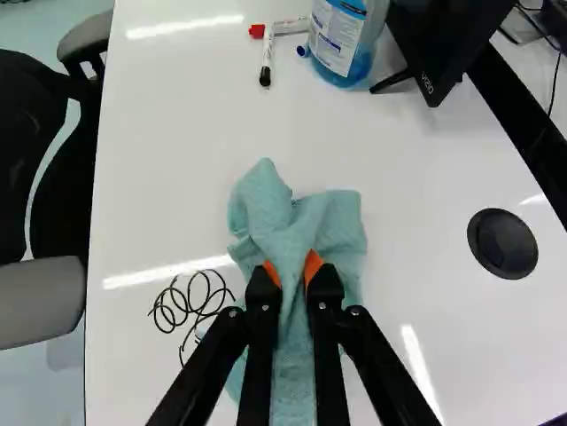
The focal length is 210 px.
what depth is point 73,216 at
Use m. Depth: 0.48 m.
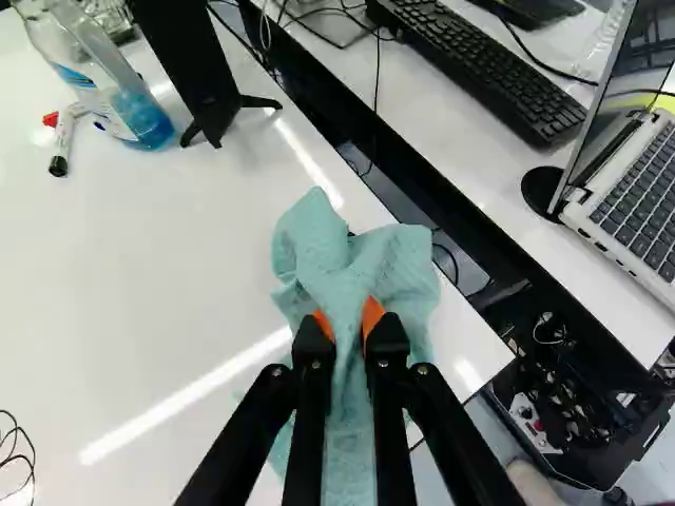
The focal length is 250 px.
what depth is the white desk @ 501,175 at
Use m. Depth: 0.33 m.
